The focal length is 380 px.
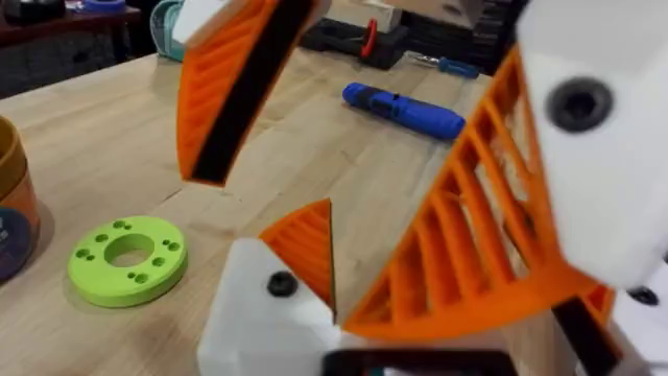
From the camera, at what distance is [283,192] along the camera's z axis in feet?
1.447

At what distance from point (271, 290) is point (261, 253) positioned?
0.016 m

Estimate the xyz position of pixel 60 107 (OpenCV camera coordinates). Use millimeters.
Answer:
(-373, -117, 523)

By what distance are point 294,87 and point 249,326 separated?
0.615 metres

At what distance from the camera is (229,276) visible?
11.3cm

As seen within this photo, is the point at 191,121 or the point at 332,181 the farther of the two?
the point at 332,181

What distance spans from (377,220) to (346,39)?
0.553 meters

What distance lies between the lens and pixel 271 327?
0.377 feet

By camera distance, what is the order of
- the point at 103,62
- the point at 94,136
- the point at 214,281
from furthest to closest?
the point at 103,62 > the point at 94,136 > the point at 214,281

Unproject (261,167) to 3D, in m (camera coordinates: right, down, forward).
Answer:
(-0.087, -0.030, 0.475)

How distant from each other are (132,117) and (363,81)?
1.395ft

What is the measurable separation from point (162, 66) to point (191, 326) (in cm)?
54.5

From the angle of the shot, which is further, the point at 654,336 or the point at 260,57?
the point at 260,57

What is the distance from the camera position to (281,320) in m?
0.118

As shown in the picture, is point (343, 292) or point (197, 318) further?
point (343, 292)

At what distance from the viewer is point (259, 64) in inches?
6.53

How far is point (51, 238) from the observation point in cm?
34.2

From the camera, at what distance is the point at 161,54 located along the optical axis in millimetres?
717

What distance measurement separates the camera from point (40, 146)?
1.464 ft

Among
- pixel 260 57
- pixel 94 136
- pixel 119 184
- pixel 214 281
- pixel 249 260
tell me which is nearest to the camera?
pixel 249 260

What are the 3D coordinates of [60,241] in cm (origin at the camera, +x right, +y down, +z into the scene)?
(-24.3, 4.5, 34.1)

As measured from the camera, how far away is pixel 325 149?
0.529m

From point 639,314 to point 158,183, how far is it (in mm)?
421
